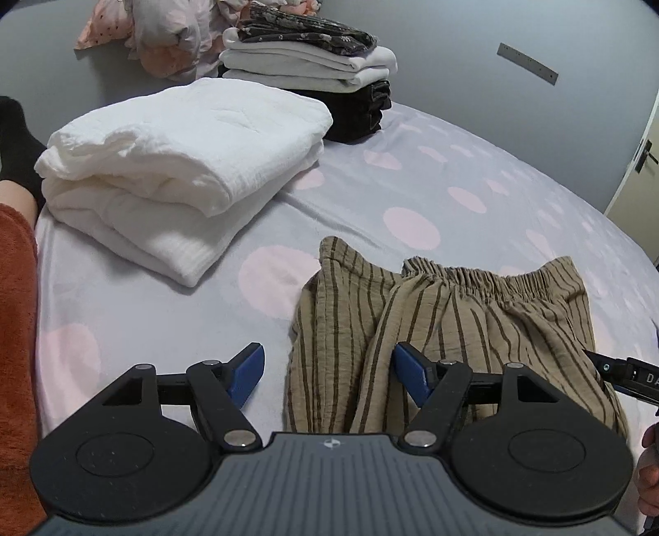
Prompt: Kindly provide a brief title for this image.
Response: Gripper Approaching Clothing on a Bed

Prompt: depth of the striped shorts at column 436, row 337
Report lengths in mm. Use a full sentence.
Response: The camera is separated from the striped shorts at column 436, row 337 by 161 millimeters.

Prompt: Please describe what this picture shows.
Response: A black gripper with blue-tipped jaws is positioned over a striped, elastic-waisted garment on a polka-dot bed sheet, with folded fabrics stacked nearby.

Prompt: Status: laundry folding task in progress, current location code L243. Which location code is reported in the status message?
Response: The reported location code is L243.

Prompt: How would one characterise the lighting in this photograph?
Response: Soft and fairly even indoor lighting

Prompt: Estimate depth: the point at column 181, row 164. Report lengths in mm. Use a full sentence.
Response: The distance from the camera to the point at column 181, row 164 is 166 millimeters.

